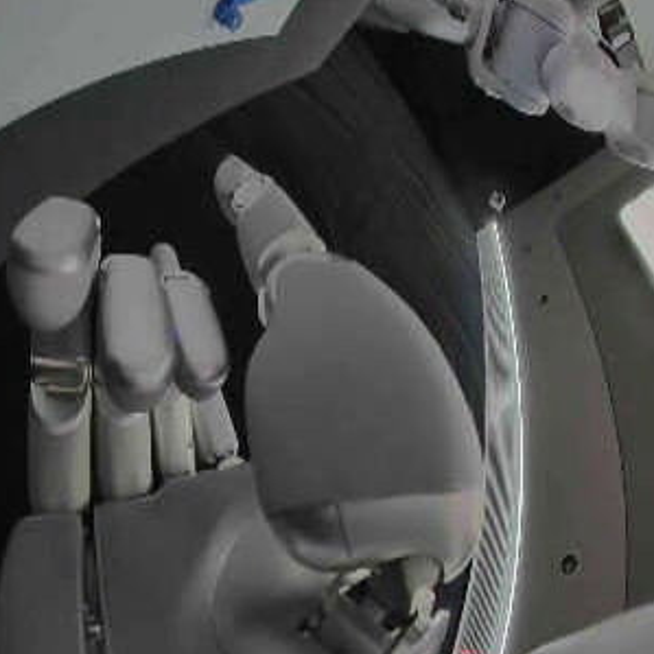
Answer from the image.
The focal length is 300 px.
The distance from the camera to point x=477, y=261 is 271 centimetres.
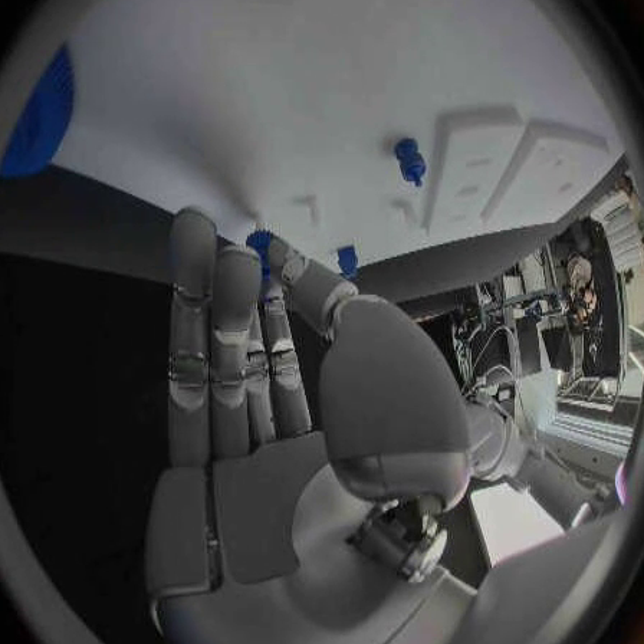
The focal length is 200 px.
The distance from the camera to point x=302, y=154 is 9 centimetres.
